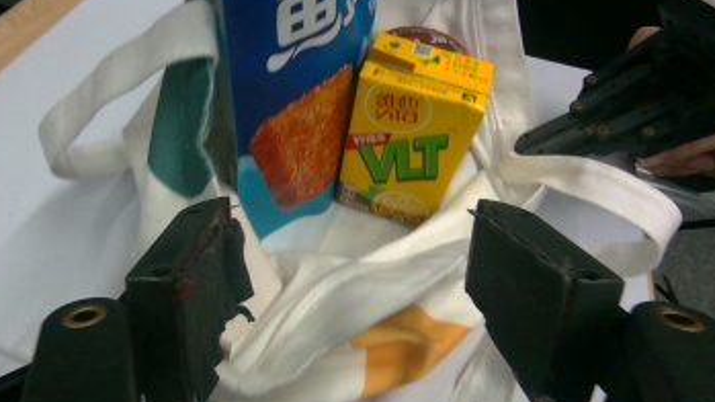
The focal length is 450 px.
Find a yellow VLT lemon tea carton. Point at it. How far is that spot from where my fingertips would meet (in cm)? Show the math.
Where the fingertips would meet: pixel (351, 226), depth: about 11.2 cm
Yellow VLT lemon tea carton: pixel (414, 126), depth: about 22.9 cm
Forward = object depth - fingertip depth = 22.9 - 11.2 = 11.7 cm
Right of the fingertips: about 4.3 cm
Down from the fingertips: about -4.9 cm
Total distance = sqrt(forward^2 + right^2 + down^2) = sqrt(11.7^2 + 4.3^2 + (-4.9)^2) = 13.4 cm
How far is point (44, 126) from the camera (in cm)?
20.9
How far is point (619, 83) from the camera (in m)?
0.28
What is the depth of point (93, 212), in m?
0.29
